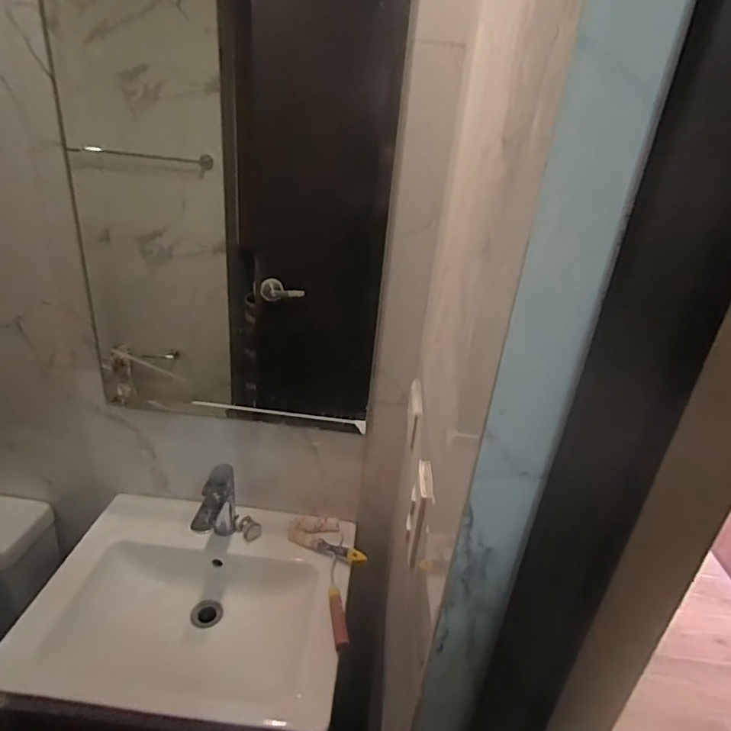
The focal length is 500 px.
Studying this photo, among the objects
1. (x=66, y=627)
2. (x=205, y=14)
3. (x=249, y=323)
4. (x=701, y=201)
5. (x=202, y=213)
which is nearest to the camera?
(x=701, y=201)

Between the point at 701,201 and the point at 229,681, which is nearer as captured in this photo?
the point at 701,201

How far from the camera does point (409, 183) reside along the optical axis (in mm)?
822

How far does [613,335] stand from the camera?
0.976 ft

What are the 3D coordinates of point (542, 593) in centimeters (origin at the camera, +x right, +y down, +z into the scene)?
(13.9, 17.9, 38.9)

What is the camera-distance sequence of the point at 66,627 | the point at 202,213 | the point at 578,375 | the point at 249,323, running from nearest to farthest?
the point at 578,375, the point at 66,627, the point at 202,213, the point at 249,323

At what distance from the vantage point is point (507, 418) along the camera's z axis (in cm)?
33.5

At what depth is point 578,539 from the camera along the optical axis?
358 mm

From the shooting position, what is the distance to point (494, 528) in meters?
0.376

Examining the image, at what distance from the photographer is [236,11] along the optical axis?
1737 millimetres

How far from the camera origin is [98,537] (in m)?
1.028

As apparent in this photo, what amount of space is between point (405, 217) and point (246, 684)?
3.207 feet

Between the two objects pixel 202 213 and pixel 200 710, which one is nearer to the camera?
pixel 200 710

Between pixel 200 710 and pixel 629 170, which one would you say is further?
pixel 200 710

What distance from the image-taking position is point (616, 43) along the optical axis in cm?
24.0

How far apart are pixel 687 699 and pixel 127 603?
192.8 centimetres

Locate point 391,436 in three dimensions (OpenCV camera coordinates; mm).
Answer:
(53, 145, 1008)

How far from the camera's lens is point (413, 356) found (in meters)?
0.960

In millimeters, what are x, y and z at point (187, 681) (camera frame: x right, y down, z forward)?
(-349, 619, 974)

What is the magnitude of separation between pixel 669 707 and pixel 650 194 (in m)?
2.139

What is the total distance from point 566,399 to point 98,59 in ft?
7.177

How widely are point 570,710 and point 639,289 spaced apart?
0.359 meters

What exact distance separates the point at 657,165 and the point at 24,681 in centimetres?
112.0
